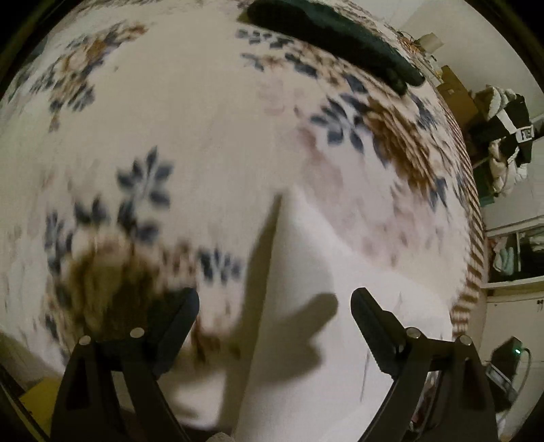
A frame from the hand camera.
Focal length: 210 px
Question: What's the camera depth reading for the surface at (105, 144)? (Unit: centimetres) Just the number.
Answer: 13.6

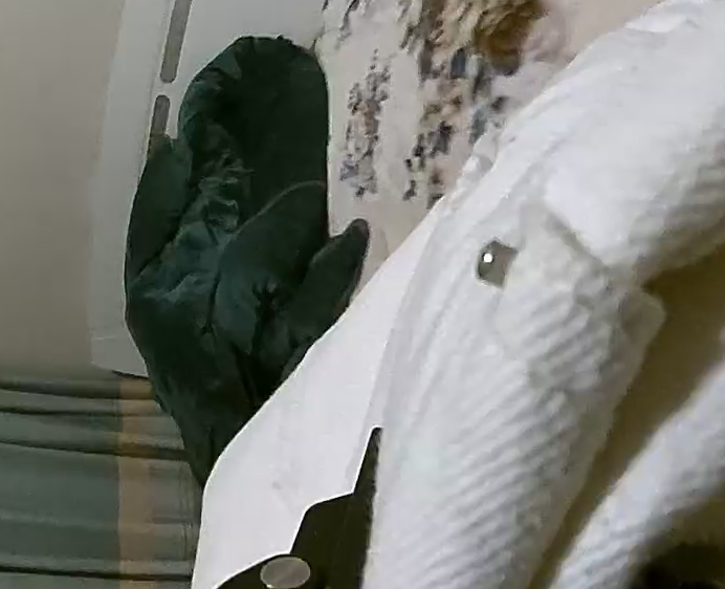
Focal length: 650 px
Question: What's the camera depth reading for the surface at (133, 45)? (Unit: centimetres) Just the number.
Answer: 139.7

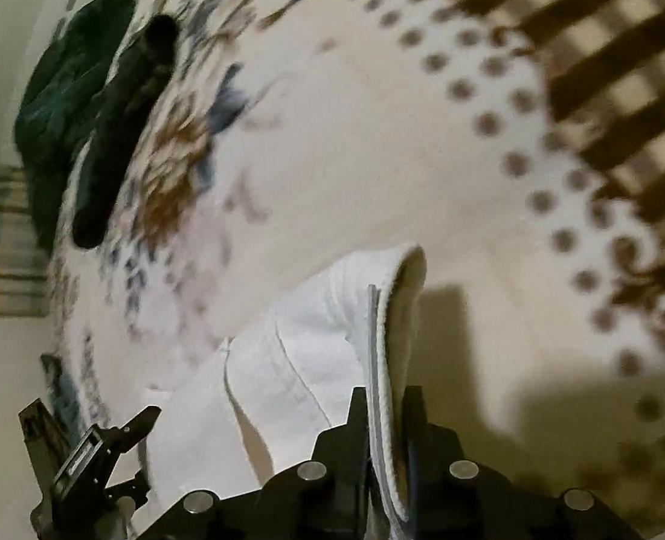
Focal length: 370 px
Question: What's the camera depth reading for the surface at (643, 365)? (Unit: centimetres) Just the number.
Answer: 12.4

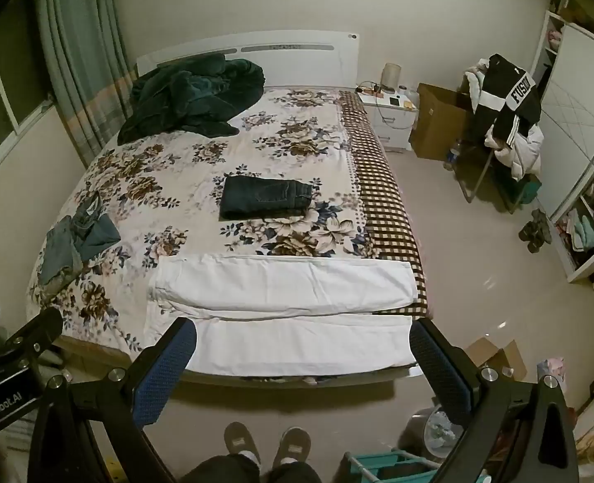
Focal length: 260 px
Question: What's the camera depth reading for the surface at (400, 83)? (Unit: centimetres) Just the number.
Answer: 173.4

